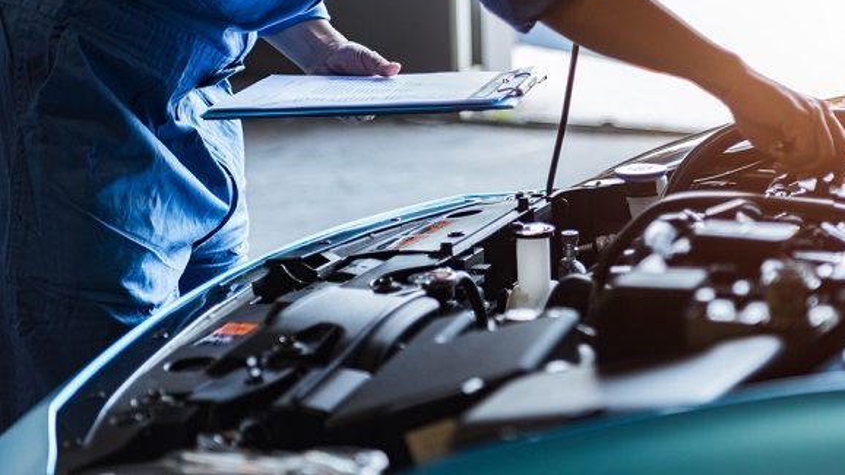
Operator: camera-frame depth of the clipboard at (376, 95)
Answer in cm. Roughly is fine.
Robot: 179 cm
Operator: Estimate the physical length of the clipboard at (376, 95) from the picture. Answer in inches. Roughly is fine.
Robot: 12 in
